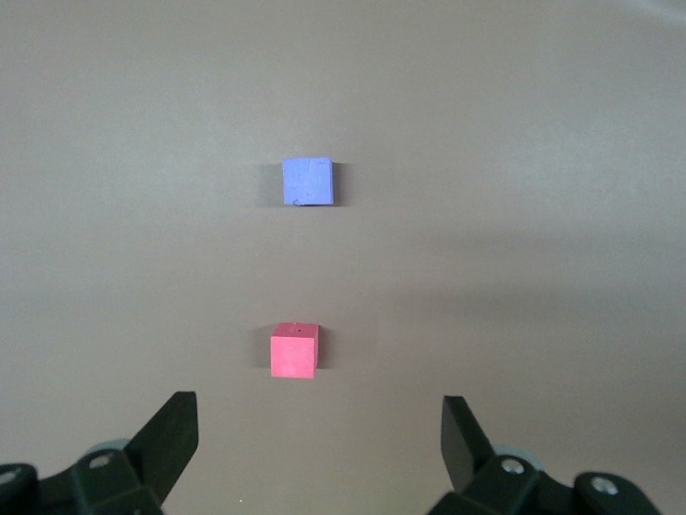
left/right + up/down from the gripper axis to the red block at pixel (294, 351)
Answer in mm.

Left 62 mm, down 95 mm.

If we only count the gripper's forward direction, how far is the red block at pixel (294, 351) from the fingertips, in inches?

15.6 in.

